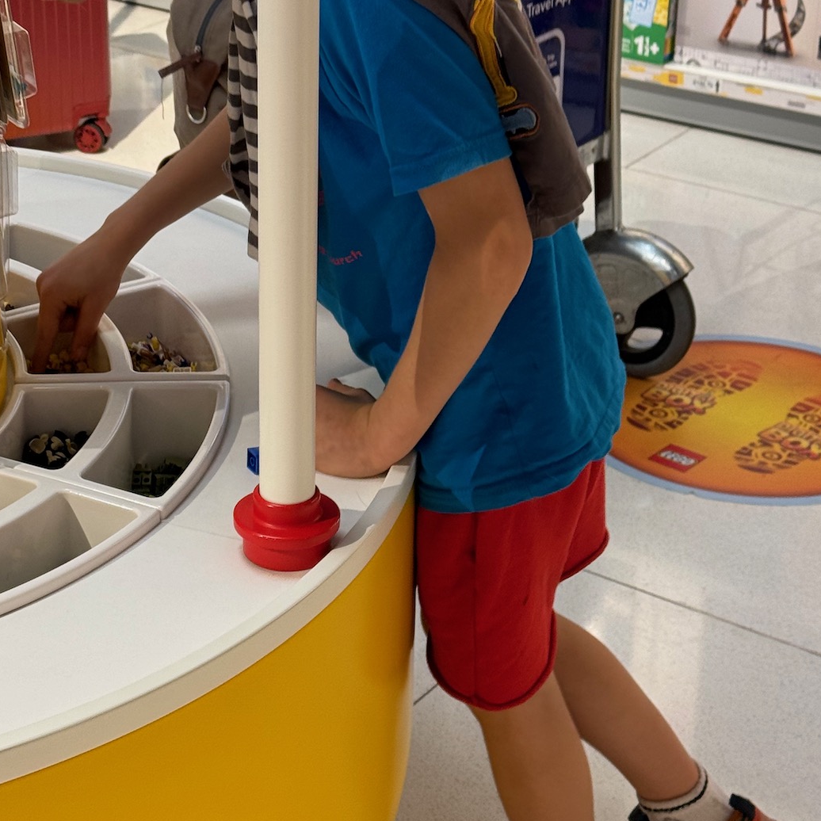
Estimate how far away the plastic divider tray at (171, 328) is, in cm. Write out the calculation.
Edges: (106, 314), (223, 355)
Actual size ≈ 12.4 cm
Size in the image = sqrt((223 - 106)^2 + (355 - 314)^2) = 124 px
Focal length ≈ 1680 px
Depth = focal length * actual size / size in the image = 1680 * 12.4 / 124 = 168.0 cm
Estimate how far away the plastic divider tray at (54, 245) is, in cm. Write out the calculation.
Edges: (6, 229), (150, 277)
Actual size ≈ 16.2 cm
Size in the image = sqrt((150 - 6)^2 + (277 - 229)^2) = 152 px
Depth = focal length * actual size / size in the image = 1680 * 16.2 / 152 = 179.1 cm
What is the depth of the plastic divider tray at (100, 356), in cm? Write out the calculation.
Edges: (12, 339), (129, 350)
Actual size ≈ 11.0 cm
Size in the image = sqrt((129 - 12)^2 + (350 - 339)^2) = 118 px
Depth = focal length * actual size / size in the image = 1680 * 11.0 / 118 = 156.6 cm
